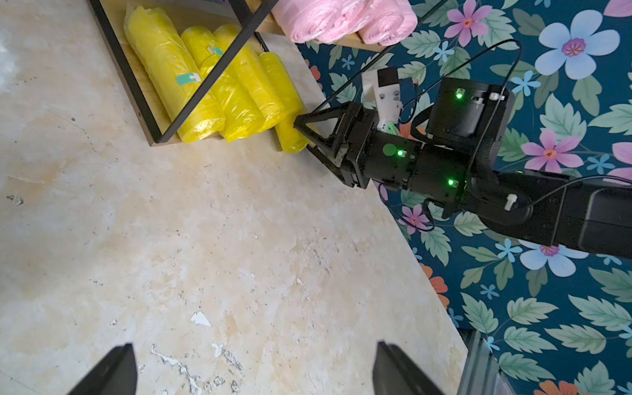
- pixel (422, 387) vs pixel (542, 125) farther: pixel (542, 125)
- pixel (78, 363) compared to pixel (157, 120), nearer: pixel (78, 363)
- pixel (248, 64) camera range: 40.4 cm
